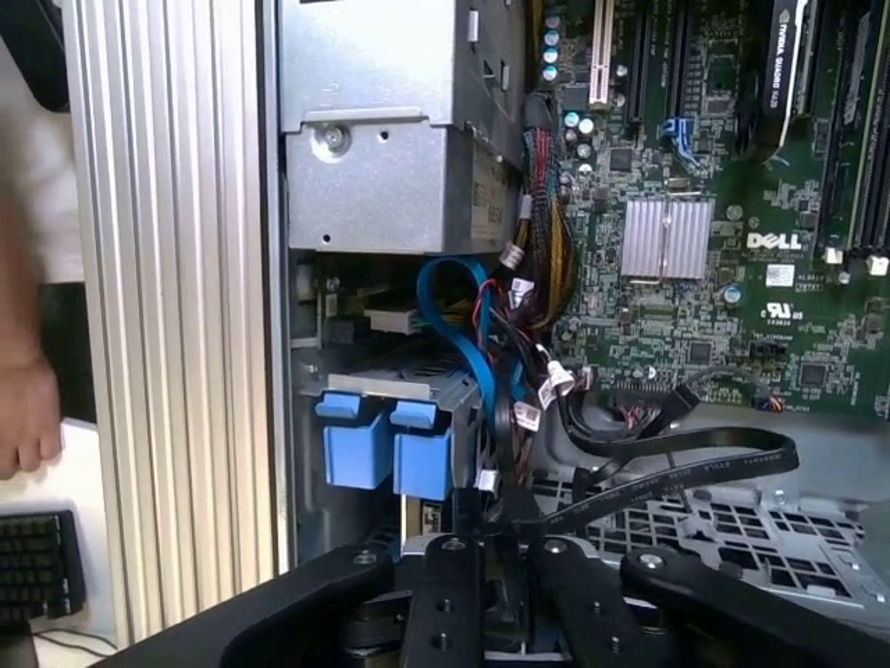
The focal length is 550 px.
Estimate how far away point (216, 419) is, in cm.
43.6
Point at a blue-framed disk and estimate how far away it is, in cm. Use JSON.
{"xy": [359, 446], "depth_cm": 22.6}
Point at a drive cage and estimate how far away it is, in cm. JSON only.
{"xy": [397, 383], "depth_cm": 21.8}
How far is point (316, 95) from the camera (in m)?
0.20
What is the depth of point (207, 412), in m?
0.44
